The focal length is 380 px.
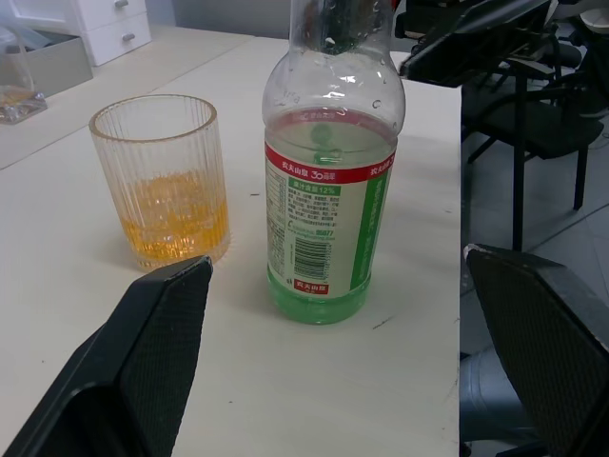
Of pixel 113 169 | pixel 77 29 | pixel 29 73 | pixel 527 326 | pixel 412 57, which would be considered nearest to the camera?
pixel 527 326

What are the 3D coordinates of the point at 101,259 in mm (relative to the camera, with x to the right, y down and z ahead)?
(-134, 22, 251)

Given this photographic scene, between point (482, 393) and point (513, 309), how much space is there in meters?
0.389

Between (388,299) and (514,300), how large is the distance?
0.153 metres

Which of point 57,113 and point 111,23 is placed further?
point 111,23

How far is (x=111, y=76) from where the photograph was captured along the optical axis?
1.752 feet

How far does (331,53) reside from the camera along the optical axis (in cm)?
15.2

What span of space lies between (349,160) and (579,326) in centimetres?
10.9

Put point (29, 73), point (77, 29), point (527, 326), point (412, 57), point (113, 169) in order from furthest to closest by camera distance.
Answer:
point (77, 29), point (29, 73), point (113, 169), point (412, 57), point (527, 326)

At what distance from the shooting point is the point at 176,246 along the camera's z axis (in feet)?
0.775

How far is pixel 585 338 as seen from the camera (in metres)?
0.061

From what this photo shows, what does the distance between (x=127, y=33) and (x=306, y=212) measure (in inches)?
24.27

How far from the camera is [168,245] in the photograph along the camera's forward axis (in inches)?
9.25

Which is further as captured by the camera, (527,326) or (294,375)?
(294,375)

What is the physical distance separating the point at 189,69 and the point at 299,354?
1.666 ft

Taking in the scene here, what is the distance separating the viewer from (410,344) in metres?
0.204

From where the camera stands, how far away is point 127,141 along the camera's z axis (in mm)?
193

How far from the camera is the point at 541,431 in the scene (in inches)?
2.81

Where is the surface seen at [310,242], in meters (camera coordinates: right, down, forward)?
(0.004, 0.007, 0.181)

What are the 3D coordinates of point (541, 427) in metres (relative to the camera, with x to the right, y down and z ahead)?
(0.047, 0.039, 0.071)

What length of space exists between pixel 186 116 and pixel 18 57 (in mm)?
306

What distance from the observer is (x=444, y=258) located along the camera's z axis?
26.0 cm

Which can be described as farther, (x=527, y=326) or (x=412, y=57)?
(x=412, y=57)
